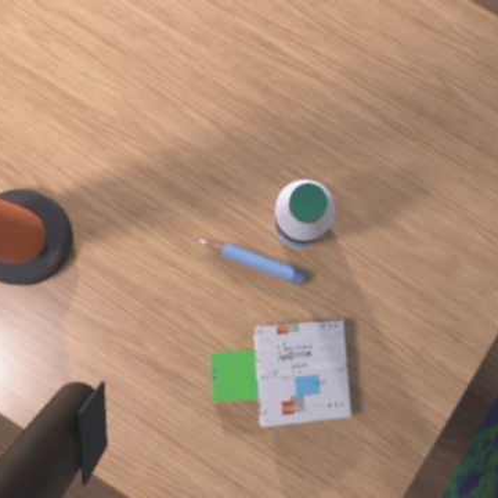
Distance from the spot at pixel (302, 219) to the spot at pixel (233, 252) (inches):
4.8 inches
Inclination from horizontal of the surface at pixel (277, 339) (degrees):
11°
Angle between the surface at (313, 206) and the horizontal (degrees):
0°
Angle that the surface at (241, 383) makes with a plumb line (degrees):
90°
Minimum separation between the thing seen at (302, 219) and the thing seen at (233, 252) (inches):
0.7 inches
